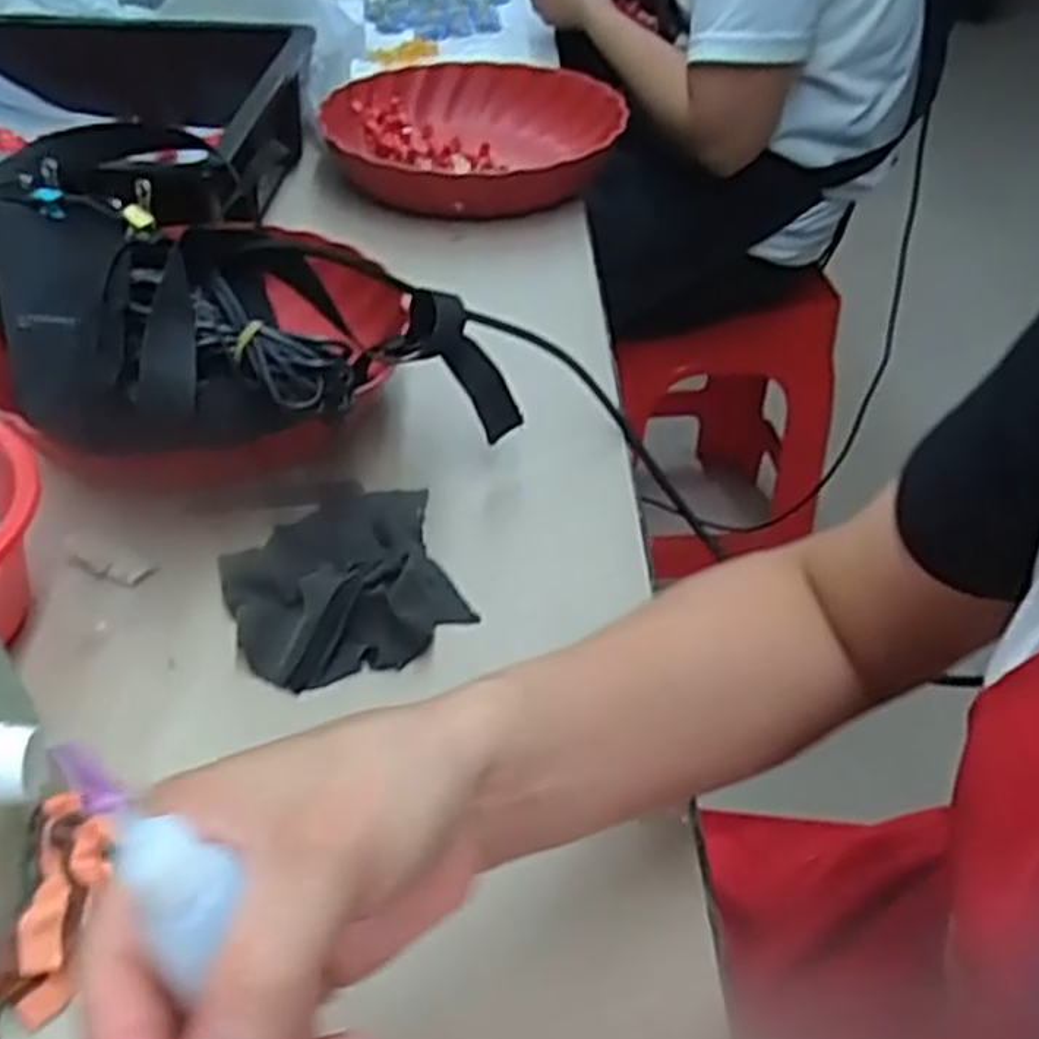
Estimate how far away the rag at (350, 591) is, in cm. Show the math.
Endpoints: (238, 654), (443, 569)
True size ≈ 10.7 cm
Size in pixels = √((443 − 238)² + (654 − 569)²) = 222 px
Focal length ≈ 1010 px
Distance = focal length × true size ÷ size in pixels = 1010 × 10.7 ÷ 222 = 48.7 cm
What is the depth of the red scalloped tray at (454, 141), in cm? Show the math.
Endpoints: (317, 130), (626, 130)
True size ≈ 26.1 cm
Size in pixels = 626 − 317 = 309 px
Distance = focal length × true size ÷ size in pixels = 1010 × 26.1 ÷ 309 = 85.3 cm
